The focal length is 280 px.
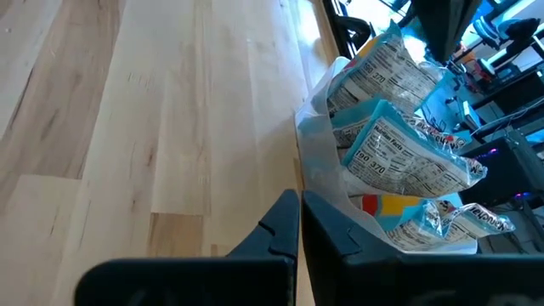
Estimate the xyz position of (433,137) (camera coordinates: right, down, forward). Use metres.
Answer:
(0.129, -0.014, 0.226)

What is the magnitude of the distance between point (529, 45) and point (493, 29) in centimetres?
48.8

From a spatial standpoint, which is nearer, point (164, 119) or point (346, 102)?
point (164, 119)

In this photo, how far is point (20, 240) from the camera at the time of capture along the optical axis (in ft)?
0.486

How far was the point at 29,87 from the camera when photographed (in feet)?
0.609

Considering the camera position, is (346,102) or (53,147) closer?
(53,147)

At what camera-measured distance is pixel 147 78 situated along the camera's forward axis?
0.240m

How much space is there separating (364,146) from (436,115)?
323.7 cm

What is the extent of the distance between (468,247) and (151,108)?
294mm

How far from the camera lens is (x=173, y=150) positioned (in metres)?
0.222

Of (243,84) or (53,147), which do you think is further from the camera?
(243,84)

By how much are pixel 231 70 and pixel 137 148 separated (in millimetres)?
142

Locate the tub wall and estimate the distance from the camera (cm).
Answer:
(319, 166), 26.5 cm

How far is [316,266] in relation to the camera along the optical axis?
0.079 meters

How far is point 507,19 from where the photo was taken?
13.096 feet

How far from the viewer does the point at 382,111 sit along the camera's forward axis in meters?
0.210

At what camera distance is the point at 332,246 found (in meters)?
0.064

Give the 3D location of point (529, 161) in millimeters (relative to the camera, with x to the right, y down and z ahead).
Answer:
(1978, 65, 2147)
